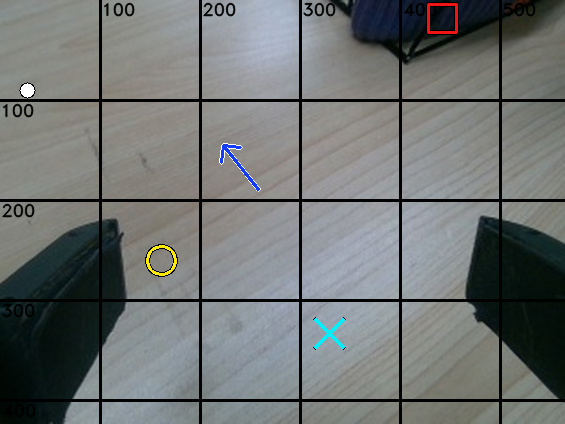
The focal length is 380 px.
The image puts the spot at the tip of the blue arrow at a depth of 21 cm.
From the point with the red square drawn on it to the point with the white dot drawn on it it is 27 cm.
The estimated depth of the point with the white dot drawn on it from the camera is 22 cm.
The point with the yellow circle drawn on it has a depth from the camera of 18 cm.
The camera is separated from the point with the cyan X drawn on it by 17 cm.
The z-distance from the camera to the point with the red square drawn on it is 25 cm.
